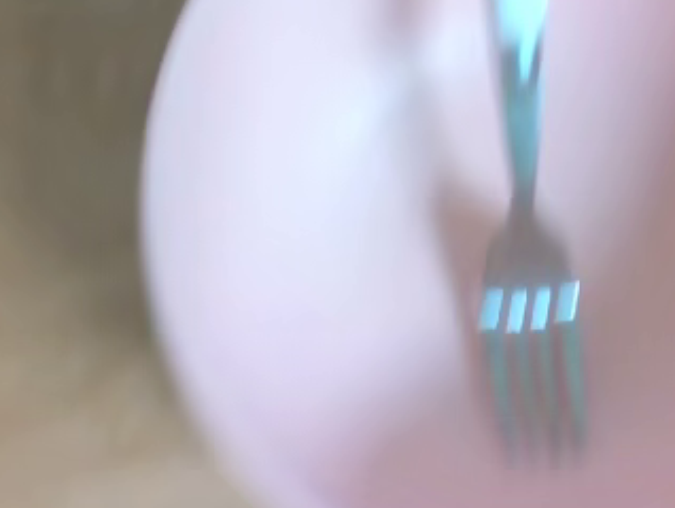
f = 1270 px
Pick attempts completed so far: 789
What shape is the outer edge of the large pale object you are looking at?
Curved and rounded

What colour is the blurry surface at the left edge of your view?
Brownish tan

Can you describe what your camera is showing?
A blurry close-up shows a shiny metal fork with its tines pointing down over a large, pale pinkish-white rounded object, with a brownish surface to the left.

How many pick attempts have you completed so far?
I have completed 789 pick attempts so far.

Could you estimate how far the spot at pixel (502, 324) is from the camera? (Unit: millimetres) Leave out the unit.
376

Is it more than 700mm from the camera to the spot at pixel (529, 149)?
no

Tell me how far into the scene the fork seen at (518, 58) sits, measured from the camera. (Unit: millimetres) Leave out the unit.
354

